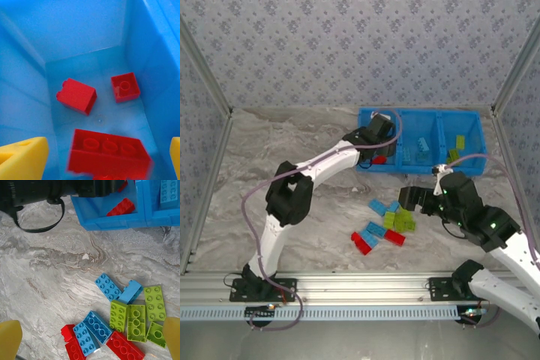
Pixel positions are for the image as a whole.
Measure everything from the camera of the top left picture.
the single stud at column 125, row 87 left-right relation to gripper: right
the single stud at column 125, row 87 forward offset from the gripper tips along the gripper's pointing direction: 108 mm
